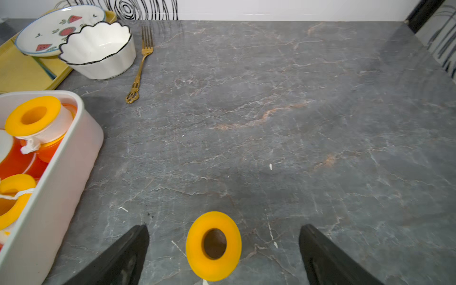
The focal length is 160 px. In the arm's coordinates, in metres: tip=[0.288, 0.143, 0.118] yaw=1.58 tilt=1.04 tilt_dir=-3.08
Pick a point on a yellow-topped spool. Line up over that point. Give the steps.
Yellow-topped spool: pixel (35, 114)
Spot straight below the gripper: (230, 241)
Error right in the image ≈ -0.241 m
Error up in the image ≈ 0.124 m
Image right, in the arm's axes = (cos(yaw), sin(yaw)) = (cos(1.58), sin(1.58)) = (-0.009, 1.000)
Image up, in the arm's axes = (-sin(yaw), cos(yaw)) = (-1.000, -0.009)
Move = error right × image right + error up × image up = -0.241 × (-0.009, 1.000) + 0.124 × (-1.000, -0.009) = (-0.122, -0.242) m
Target = tip + move = (0.288, 0.143) + (-0.122, -0.242) = (0.166, -0.099) m
Distance to move = √((-0.122)² + (-0.242)²) = 0.271 m
Lined up before the move (within 0.02 m)? 0.271 ≥ 0.02, so no
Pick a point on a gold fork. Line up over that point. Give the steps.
Gold fork: pixel (148, 42)
Spot straight below the gripper: (230, 241)
Error right in the image ≈ -0.193 m
Error up in the image ≈ 0.388 m
Image right, in the arm's axes = (cos(yaw), sin(yaw)) = (cos(1.58), sin(1.58)) = (-0.009, 1.000)
Image up, in the arm's axes = (-sin(yaw), cos(yaw)) = (-1.000, -0.009)
Move = error right × image right + error up × image up = -0.193 × (-0.009, 1.000) + 0.388 × (-1.000, -0.009) = (-0.386, -0.196) m
Target = tip + move = (0.288, 0.143) + (-0.386, -0.196) = (-0.098, -0.053) m
Distance to move = √((-0.386)² + (-0.196)²) = 0.433 m
Lined up before the move (within 0.02 m)? 0.433 ≥ 0.02, so no
